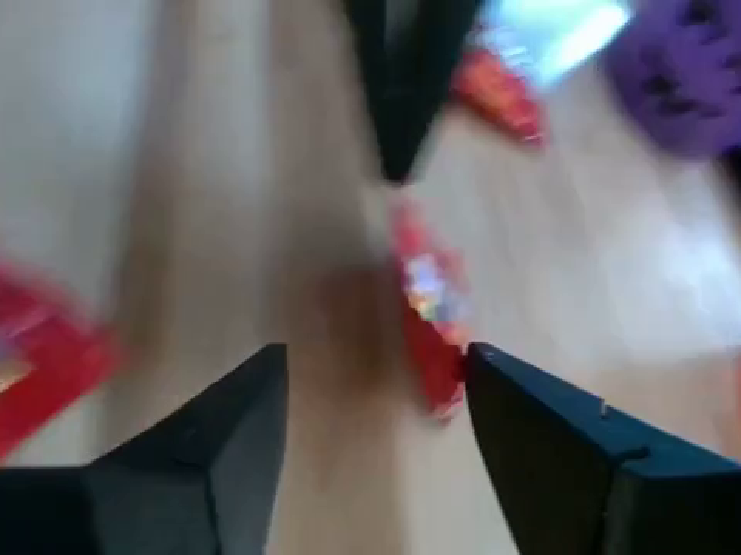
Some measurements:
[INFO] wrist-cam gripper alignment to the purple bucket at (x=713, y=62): 20.5 centimeters to the right, 7.1 centimeters up.
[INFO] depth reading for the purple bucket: 28.5 centimeters.
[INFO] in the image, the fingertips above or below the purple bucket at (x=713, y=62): Below.
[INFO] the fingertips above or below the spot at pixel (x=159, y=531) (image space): Above.
